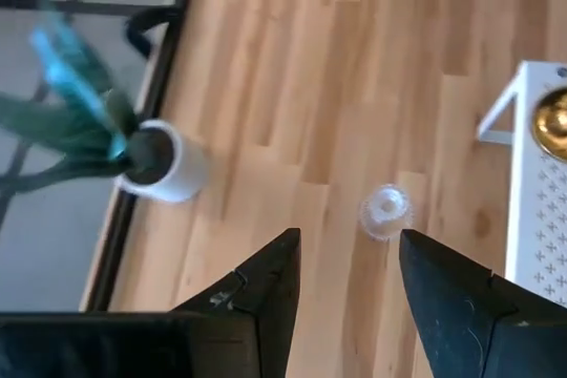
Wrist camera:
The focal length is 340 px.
Query: right shift needed to reach the holder seen at column 384, row 210?
Result: Yes.
Query: would 40 cm of forward travel leave the gripper short of the holder seen at column 384, row 210
Result: No.
